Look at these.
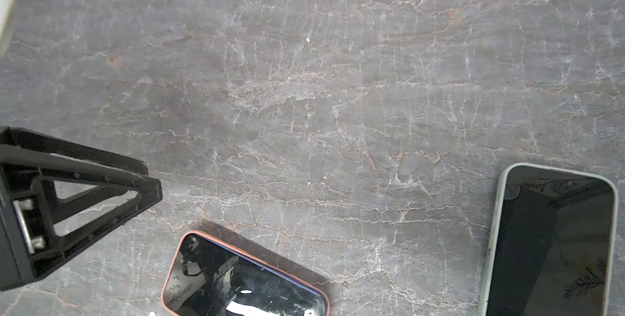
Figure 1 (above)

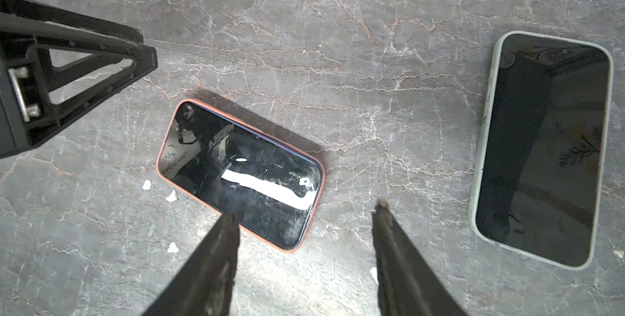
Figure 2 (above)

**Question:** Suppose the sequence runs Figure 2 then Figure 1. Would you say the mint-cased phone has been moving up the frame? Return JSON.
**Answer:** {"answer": "no"}

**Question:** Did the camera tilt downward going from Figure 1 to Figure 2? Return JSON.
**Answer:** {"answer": "yes"}

